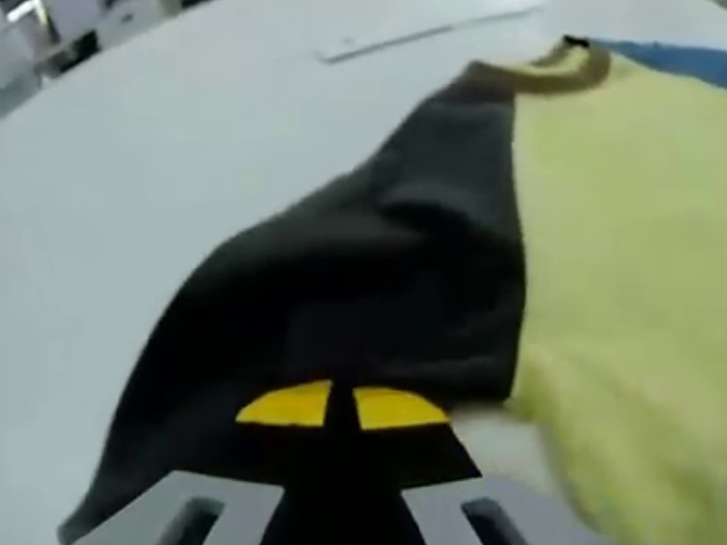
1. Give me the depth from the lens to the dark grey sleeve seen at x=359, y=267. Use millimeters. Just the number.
142
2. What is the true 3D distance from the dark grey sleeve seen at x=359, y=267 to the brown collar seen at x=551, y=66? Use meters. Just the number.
0.216
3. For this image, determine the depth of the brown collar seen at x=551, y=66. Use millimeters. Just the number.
227
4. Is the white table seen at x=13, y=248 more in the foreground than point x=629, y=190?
Nope
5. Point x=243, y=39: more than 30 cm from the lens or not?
Yep
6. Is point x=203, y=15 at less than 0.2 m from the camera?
Nope
